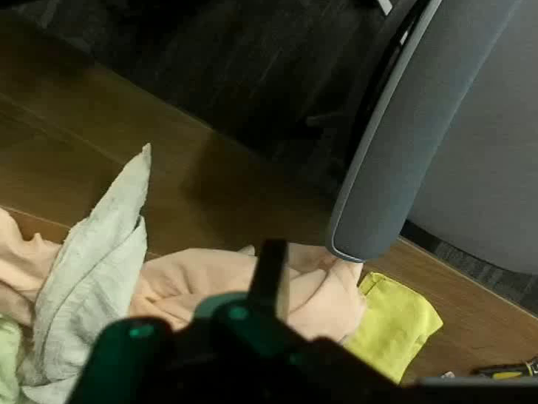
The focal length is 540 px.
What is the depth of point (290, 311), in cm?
58.3
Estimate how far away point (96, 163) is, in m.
0.81
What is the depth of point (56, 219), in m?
0.57
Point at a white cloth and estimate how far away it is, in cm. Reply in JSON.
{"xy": [83, 300], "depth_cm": 54.4}
